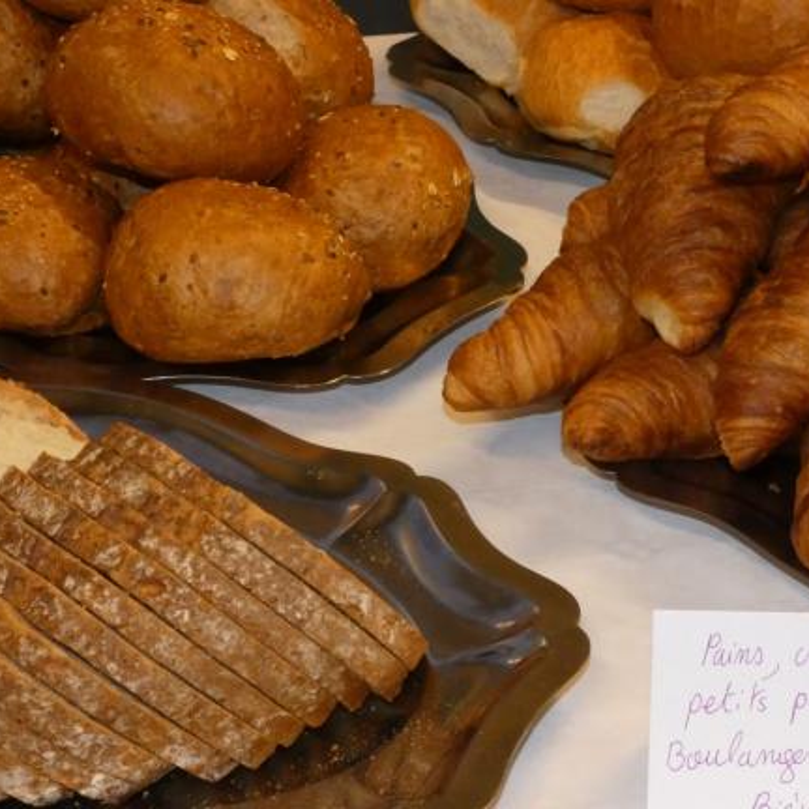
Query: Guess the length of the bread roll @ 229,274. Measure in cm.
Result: 9.6 cm
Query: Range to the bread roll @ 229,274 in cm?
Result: 93.4 cm
